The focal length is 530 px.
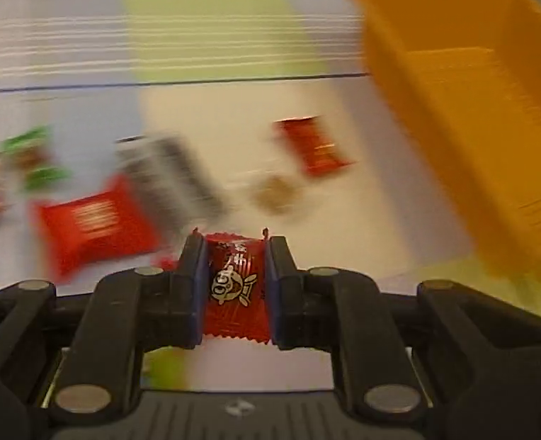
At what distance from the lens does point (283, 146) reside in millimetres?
356

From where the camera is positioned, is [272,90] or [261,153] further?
[272,90]

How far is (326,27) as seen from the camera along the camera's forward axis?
1.459ft

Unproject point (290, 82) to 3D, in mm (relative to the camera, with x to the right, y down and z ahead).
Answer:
(16, -104, 393)

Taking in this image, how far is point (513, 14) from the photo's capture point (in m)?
0.447

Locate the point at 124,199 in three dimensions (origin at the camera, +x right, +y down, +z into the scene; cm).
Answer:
(-8.0, -1.0, 28.4)

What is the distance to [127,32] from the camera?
38.5cm

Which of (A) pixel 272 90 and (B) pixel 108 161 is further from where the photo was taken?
(A) pixel 272 90

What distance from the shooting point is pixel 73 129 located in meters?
0.323

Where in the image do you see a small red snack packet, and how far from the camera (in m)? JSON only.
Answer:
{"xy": [236, 289], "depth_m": 0.141}

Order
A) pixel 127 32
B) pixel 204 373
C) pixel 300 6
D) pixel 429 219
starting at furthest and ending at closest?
1. pixel 300 6
2. pixel 127 32
3. pixel 429 219
4. pixel 204 373

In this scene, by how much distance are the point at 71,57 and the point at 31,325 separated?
323 millimetres

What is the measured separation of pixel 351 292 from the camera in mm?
100

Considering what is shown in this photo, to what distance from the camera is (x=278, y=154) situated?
35.0 cm

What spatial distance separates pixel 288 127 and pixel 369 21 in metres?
0.098

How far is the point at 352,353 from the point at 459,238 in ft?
0.951

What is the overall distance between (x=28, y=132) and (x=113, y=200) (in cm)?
9.2

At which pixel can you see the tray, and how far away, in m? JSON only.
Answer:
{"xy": [522, 125], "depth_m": 0.424}

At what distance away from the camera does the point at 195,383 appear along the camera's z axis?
254 mm
